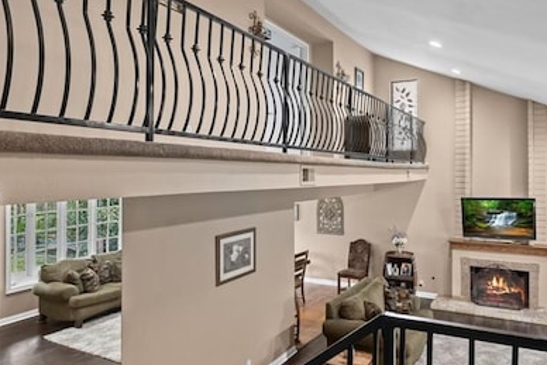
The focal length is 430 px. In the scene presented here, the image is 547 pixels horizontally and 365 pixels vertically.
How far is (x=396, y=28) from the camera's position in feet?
17.0

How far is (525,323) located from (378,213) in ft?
11.0

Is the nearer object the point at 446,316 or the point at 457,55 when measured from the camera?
the point at 457,55

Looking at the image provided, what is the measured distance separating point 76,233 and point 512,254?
8.01 m

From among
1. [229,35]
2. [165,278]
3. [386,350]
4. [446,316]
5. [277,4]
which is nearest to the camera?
[386,350]

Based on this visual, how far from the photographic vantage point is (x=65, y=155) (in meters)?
1.85

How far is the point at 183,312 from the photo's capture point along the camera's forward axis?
4.13 meters

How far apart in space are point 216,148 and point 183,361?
2485mm

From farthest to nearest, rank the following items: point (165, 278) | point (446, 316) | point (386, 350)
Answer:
point (446, 316), point (165, 278), point (386, 350)

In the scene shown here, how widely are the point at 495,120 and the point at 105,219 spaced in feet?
25.5

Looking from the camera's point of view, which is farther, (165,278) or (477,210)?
(477,210)

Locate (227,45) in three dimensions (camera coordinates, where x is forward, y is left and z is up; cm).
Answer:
(481, 48, 152)

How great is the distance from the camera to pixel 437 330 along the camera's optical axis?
1234mm

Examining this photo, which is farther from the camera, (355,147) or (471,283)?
(471,283)

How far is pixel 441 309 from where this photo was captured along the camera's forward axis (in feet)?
24.1

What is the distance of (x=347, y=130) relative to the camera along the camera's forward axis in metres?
5.28

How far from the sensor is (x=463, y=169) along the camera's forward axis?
7.76 metres

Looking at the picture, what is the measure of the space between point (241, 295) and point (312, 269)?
4824mm

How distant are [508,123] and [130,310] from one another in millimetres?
7042

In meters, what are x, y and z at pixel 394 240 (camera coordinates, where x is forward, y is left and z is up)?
(8.08, -2.37, -1.13)

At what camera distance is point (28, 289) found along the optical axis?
7449mm

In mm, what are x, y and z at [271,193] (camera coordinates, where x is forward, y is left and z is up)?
(5279, 2, -138)

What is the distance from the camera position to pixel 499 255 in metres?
7.35
